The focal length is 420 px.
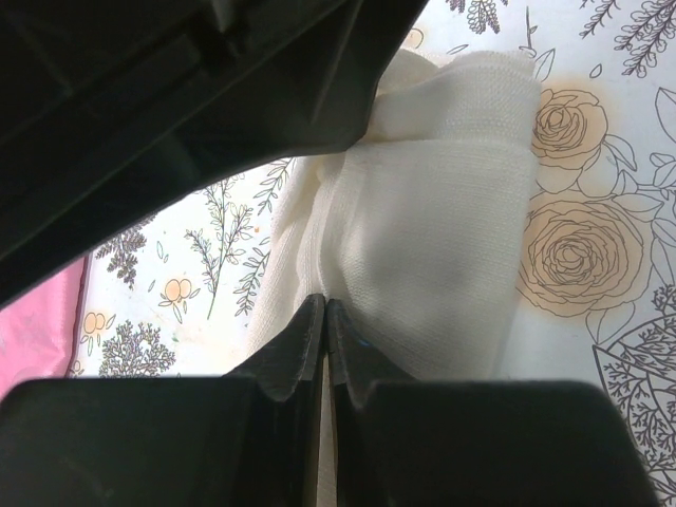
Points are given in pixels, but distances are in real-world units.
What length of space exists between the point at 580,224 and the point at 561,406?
11.6 centimetres

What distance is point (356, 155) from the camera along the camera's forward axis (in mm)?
138

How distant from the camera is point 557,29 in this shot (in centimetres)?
13.7

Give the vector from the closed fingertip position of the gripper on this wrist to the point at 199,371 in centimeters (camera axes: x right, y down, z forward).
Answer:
(-5.7, 3.3, 3.5)

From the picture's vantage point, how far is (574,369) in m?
0.13

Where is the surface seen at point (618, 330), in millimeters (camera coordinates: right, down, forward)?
(86, 22, 122)

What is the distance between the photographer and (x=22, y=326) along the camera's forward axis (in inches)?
8.87

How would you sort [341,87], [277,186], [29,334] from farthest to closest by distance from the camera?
[29,334] > [277,186] > [341,87]

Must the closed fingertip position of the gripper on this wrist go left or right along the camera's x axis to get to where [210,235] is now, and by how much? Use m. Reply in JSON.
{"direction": "left", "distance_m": 0.053}

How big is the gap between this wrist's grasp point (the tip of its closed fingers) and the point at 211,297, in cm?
6.3

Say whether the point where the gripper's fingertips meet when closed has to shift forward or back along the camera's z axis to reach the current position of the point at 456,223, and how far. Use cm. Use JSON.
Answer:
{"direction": "back", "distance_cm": 2.6}

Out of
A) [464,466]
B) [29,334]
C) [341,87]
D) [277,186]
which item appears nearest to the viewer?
[464,466]

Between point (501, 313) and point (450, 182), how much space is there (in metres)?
0.04

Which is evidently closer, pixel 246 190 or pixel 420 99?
pixel 420 99

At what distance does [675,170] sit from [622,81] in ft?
0.10

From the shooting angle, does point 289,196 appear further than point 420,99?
Yes

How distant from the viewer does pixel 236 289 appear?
18.0 centimetres

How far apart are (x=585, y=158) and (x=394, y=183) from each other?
0.201 ft

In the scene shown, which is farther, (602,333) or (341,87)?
(602,333)

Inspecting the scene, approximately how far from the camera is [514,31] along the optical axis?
14.3 cm

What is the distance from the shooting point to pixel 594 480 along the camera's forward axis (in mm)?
29

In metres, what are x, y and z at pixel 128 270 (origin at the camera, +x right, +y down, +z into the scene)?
(-0.102, 0.007, 0.209)

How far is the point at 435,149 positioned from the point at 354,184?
0.03 metres

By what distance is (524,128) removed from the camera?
11.9cm

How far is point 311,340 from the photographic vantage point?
102mm

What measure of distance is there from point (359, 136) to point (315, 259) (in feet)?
0.15

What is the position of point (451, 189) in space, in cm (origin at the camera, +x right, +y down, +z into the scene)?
(3.6, -2.0, 12.3)
